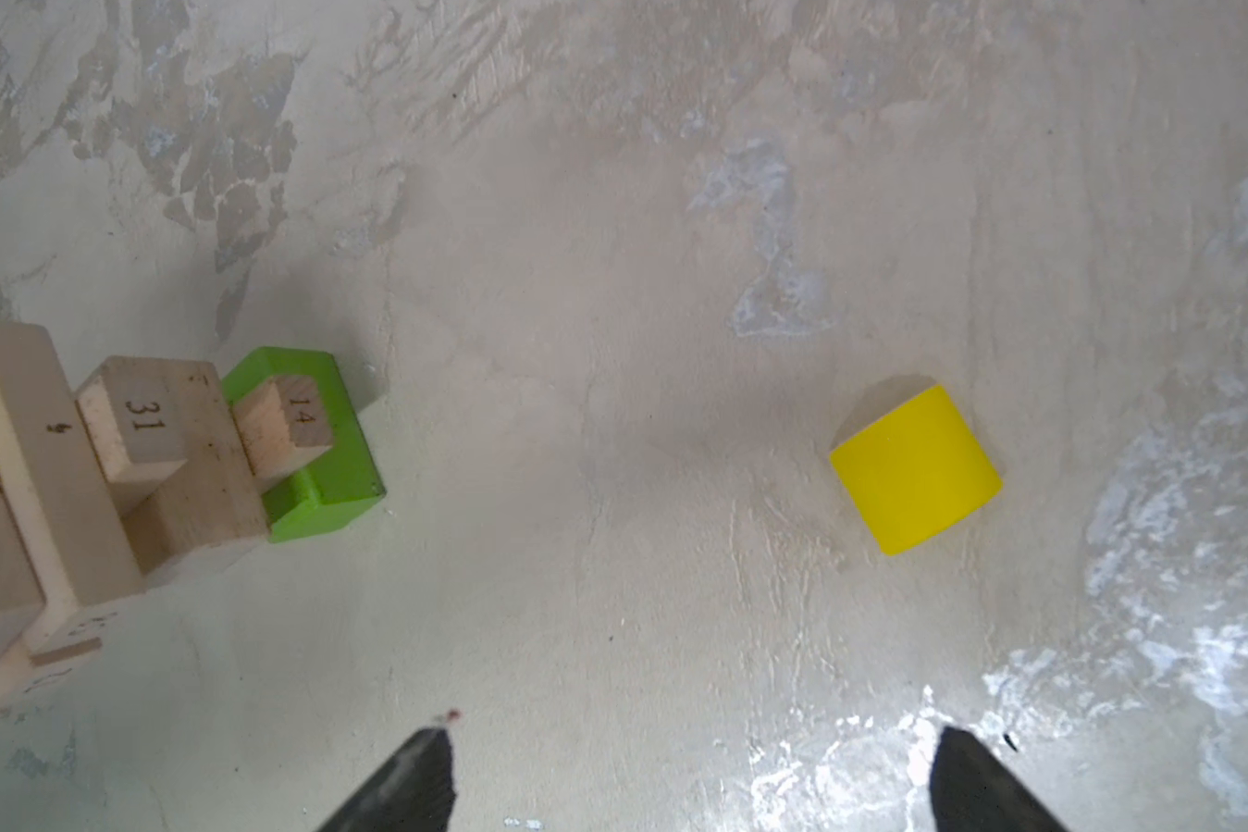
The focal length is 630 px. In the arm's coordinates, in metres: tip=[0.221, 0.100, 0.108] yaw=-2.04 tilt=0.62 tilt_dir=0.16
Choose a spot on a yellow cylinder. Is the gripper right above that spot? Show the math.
Yellow cylinder: at (917, 466)
Spot straight below the gripper: (814, 608)
Offset right in the picture ≈ 0.030 m
Offset up in the picture ≈ 0.040 m
Picture right, in the arm's axes = (cos(yaw), sin(yaw)) = (cos(-2.04), sin(-2.04)) = (-0.452, -0.892)
Picture up, in the arm's axes = (-sin(yaw), cos(yaw)) = (0.892, -0.452)
Move = offset right * picture right + offset up * picture up = 0.030 * (-0.452, -0.892) + 0.040 * (0.892, -0.452) = (0.022, -0.045) m
Goal = tip + move = (0.221, 0.100) + (0.022, -0.045) = (0.243, 0.055) m
Distance to move = sqrt(0.022^2 + (-0.045)^2) = 0.050 m
Lined up (within 0.02 m)? 0.050 >= 0.02, so no
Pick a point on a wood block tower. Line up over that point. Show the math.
Wood block tower: at (56, 488)
Spot straight below the gripper: (814, 608)
Offset right in the picture ≈ -0.159 m
Offset up in the picture ≈ 0.037 m
Picture right, in the arm's axes = (cos(yaw), sin(yaw)) = (cos(-2.04), sin(-2.04)) = (-0.452, -0.892)
Picture up, in the arm's axes = (-sin(yaw), cos(yaw)) = (0.892, -0.452)
Move = offset right * picture right + offset up * picture up = -0.159 * (-0.452, -0.892) + 0.037 * (0.892, -0.452) = (0.105, 0.125) m
Goal = tip + move = (0.221, 0.100) + (0.105, 0.125) = (0.326, 0.225) m
Distance to move = sqrt(0.105^2 + 0.125^2) = 0.163 m
Lined up before moving (within 0.02 m)? 0.163 >= 0.02, so no
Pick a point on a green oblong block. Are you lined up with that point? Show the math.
Green oblong block: at (349, 468)
Spot straight below the gripper: (814, 608)
Offset right in the picture ≈ -0.168 m
Offset up in the picture ≈ 0.036 m
Picture right, in the arm's axes = (cos(yaw), sin(yaw)) = (cos(-2.04), sin(-2.04)) = (-0.452, -0.892)
Picture up, in the arm's axes = (-sin(yaw), cos(yaw)) = (0.892, -0.452)
Move = offset right * picture right + offset up * picture up = -0.168 * (-0.452, -0.892) + 0.036 * (0.892, -0.452) = (0.108, 0.134) m
Goal = tip + move = (0.221, 0.100) + (0.108, 0.134) = (0.329, 0.234) m
Distance to move = sqrt(0.108^2 + 0.134^2) = 0.172 m
Lined up (within 0.02 m)? 0.172 >= 0.02, so no
